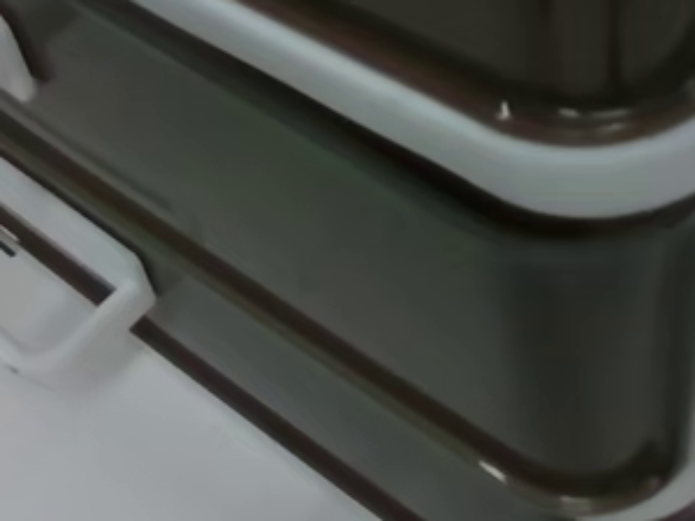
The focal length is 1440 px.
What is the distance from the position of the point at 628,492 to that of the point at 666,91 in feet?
0.31

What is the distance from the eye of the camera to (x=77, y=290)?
1.228 ft

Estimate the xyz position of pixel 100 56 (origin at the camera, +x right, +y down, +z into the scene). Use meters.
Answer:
(-0.039, -0.032, 0.223)

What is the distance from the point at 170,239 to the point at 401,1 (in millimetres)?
131

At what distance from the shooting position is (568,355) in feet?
0.65

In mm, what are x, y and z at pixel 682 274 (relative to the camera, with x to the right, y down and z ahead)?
(40, 1, 180)

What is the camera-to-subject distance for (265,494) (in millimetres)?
350

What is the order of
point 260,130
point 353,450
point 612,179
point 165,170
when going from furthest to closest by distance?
point 353,450
point 165,170
point 260,130
point 612,179

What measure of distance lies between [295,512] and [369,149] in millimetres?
180

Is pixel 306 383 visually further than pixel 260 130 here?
Yes

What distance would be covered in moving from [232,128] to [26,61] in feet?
0.20

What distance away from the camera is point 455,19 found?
0.497 ft

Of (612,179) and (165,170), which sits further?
(165,170)

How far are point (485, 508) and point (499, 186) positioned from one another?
0.13 m

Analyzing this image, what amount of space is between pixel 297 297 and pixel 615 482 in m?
0.06

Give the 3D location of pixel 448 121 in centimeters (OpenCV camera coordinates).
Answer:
(1.1, -1.5, 15.8)

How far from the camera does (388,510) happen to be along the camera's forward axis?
1.097 feet

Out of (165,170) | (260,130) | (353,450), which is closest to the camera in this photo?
(260,130)

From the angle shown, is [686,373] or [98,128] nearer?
[686,373]

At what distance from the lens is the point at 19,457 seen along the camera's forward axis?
36.5 cm

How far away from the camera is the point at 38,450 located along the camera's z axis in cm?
36.5

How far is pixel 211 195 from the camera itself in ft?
0.79

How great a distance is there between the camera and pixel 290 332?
0.26 m
